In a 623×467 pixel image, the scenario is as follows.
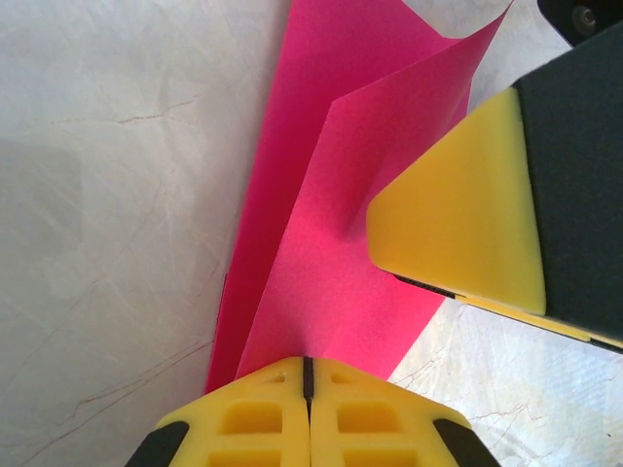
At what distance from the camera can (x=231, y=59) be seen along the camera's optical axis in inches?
3.56

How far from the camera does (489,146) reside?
0.194ft

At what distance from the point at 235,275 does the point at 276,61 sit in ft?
0.183

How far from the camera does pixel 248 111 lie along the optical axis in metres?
0.094

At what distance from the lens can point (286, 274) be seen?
0.330 ft

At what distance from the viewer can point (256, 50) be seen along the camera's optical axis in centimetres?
9.4

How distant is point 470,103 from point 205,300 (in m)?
0.133

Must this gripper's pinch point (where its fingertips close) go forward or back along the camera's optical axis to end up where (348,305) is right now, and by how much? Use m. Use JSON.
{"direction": "forward", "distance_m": 0.023}

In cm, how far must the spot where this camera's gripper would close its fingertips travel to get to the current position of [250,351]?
1.6

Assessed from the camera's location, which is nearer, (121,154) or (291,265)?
(121,154)

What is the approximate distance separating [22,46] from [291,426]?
80mm

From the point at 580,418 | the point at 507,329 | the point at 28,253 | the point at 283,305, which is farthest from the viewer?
the point at 580,418

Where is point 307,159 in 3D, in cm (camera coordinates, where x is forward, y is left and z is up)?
(10.3, 0.0, 2.0)

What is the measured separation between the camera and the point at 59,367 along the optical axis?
0.073 metres

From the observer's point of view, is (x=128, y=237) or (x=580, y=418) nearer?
(x=128, y=237)

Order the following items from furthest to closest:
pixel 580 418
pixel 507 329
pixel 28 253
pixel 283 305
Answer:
pixel 580 418
pixel 507 329
pixel 283 305
pixel 28 253

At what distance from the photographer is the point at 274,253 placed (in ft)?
0.324

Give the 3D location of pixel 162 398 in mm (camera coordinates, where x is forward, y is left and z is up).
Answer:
(85, 32, -37)

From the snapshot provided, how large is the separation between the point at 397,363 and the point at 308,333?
0.047 metres

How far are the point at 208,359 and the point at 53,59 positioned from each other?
0.070 meters

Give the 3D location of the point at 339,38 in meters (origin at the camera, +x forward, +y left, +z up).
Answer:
(0.108, -0.009, 0.056)

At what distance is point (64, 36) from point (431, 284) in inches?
3.21

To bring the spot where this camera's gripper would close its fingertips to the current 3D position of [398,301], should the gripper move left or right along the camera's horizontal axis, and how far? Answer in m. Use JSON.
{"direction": "right", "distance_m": 0.031}

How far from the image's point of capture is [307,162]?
10.3 cm

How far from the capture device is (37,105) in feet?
0.223

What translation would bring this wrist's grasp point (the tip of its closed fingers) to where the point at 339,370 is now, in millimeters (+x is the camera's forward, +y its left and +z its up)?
(-11, -6, 6)

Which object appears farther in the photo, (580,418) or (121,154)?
(580,418)
